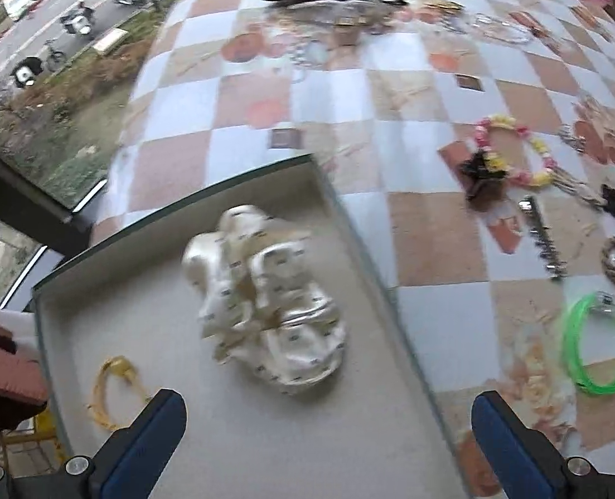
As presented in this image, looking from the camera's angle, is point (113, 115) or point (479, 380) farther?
point (113, 115)

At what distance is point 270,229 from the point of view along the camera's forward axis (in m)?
0.181

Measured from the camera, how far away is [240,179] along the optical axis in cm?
20.0

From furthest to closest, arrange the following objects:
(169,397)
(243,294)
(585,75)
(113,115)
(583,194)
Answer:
(113,115) → (585,75) → (583,194) → (243,294) → (169,397)

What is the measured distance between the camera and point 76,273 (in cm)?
19.1

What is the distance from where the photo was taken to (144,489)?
0.067m

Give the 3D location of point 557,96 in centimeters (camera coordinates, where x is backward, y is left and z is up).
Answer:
(-26.3, -25.3, 17.1)

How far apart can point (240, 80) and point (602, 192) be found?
0.338m

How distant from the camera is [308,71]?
0.911ft

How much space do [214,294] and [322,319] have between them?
0.059 meters

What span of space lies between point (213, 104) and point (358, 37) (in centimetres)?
15.6

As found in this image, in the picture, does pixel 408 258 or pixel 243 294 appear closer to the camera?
pixel 243 294

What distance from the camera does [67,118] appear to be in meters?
1.393

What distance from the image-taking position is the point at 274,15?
1.039 ft

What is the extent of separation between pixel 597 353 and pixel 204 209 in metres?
0.294

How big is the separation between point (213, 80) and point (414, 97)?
177 millimetres

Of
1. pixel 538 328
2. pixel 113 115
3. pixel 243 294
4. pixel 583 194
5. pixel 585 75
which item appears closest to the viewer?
pixel 243 294

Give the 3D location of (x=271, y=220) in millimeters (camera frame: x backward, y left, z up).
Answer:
(-182, 19, 15)

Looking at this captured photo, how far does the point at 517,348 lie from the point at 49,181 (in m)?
1.719

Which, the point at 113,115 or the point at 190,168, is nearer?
the point at 190,168

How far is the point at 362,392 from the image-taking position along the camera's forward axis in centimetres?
18.1

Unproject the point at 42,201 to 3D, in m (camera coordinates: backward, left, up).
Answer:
(-0.550, 0.546, 0.118)

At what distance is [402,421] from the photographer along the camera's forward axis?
6.85 inches
